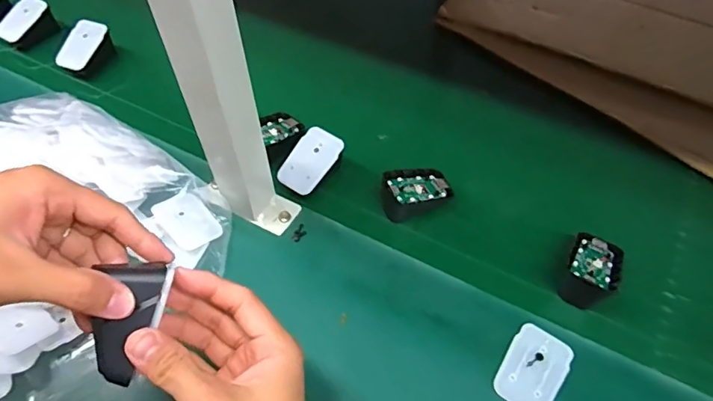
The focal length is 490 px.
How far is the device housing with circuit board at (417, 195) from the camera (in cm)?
48.6
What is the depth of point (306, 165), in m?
0.491
